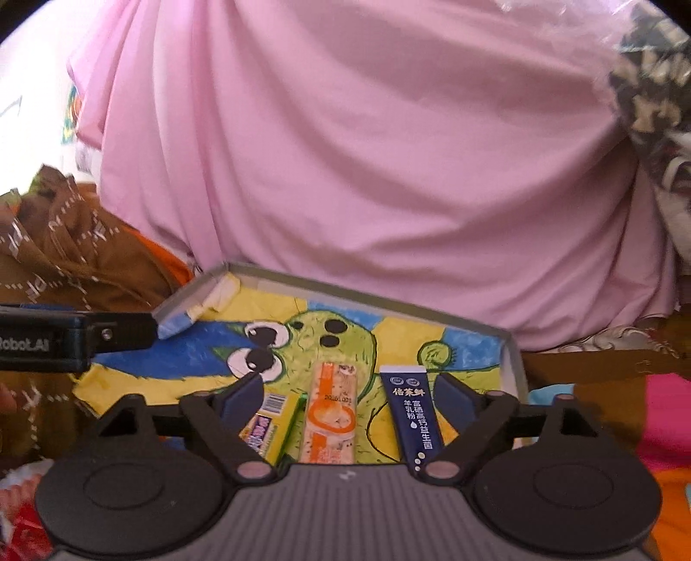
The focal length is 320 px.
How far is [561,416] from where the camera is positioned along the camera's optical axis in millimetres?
69

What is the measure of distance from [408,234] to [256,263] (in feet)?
0.60

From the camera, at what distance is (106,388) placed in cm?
20.6

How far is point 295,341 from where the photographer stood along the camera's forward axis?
0.32 meters

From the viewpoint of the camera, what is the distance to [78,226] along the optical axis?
267 millimetres

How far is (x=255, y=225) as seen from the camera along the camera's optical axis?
1.177 feet

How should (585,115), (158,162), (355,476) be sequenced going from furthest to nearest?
(158,162), (585,115), (355,476)

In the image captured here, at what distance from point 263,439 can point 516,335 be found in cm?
27.4

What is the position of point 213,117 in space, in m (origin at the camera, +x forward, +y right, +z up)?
(0.336, -0.174, 0.234)

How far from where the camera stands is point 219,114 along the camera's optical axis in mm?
332

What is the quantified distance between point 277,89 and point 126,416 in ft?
1.25

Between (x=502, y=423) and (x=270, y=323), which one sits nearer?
(x=502, y=423)

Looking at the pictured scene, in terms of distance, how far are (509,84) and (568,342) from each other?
309mm

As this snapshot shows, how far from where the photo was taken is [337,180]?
1.099 feet

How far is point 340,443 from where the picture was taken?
0.627 ft

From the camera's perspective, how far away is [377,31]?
0.914 ft

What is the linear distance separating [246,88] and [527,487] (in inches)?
17.45

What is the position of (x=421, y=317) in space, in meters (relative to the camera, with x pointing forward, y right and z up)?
(0.338, 0.078, -0.020)

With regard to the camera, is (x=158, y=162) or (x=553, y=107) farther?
(x=158, y=162)

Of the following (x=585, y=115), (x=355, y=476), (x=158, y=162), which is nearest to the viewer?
(x=355, y=476)

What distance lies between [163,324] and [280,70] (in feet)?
1.06

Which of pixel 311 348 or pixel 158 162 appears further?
pixel 158 162

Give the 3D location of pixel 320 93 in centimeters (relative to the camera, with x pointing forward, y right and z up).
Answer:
(31.4, -3.3, 23.8)
